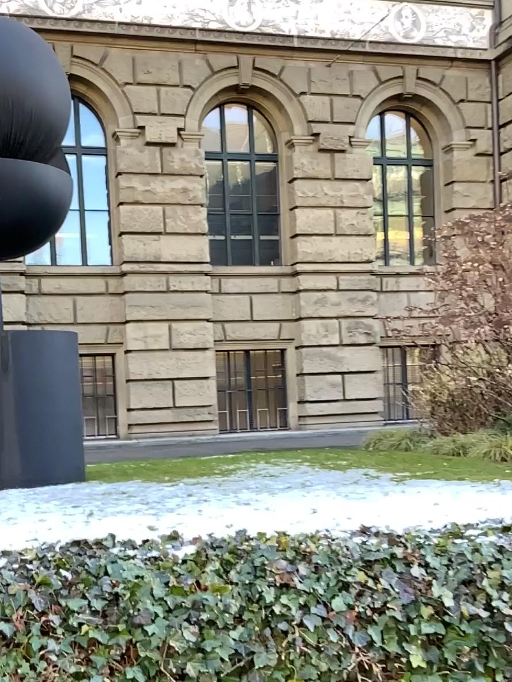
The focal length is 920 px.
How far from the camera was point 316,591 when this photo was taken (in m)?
2.65

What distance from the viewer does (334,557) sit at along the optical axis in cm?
285

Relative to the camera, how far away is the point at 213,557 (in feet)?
9.01

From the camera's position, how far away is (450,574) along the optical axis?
287 cm

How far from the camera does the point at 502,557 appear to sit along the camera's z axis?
9.83ft

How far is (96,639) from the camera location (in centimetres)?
238

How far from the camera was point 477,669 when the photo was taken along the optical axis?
8.79ft
